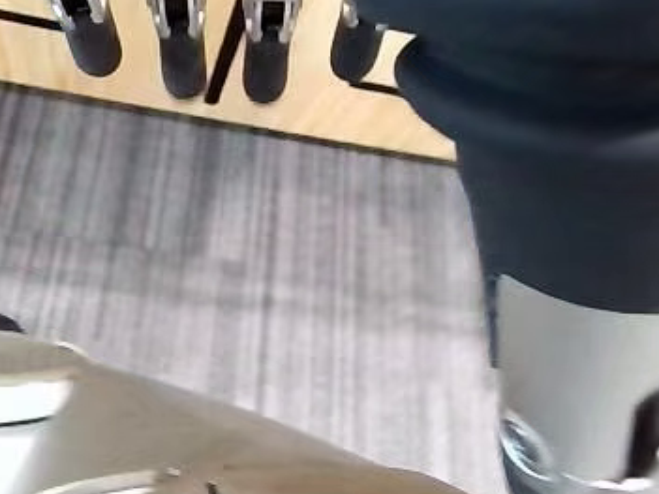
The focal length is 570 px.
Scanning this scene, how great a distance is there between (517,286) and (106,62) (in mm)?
146

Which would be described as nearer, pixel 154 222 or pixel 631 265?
pixel 631 265

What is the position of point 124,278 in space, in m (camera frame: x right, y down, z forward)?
(-0.230, 0.036, 0.609)

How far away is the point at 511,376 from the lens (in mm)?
89

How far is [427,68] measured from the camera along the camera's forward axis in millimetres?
63

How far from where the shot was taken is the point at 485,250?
0.254 ft

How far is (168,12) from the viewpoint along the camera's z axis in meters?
0.155

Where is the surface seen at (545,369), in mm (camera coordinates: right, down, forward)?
(29, 16, 83)

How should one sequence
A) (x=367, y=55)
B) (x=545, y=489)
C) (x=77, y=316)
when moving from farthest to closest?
(x=77, y=316), (x=367, y=55), (x=545, y=489)

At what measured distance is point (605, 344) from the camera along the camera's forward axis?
0.248ft

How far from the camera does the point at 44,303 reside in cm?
58.2

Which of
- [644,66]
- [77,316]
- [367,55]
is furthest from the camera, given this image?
[77,316]

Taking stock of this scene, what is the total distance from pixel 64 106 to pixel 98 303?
246 millimetres

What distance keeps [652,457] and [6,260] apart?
0.634 meters

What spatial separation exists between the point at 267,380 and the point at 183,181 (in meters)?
0.253

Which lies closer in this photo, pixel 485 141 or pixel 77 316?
pixel 485 141

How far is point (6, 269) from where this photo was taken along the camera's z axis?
57.7 cm

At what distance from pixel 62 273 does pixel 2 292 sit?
0.066m

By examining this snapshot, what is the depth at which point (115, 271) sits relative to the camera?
60.8 cm

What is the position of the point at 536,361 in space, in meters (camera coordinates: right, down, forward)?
(0.028, 0.015, 0.083)

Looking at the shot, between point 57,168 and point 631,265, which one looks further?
point 57,168

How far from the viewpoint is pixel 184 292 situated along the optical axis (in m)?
0.625

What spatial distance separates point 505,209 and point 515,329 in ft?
0.072
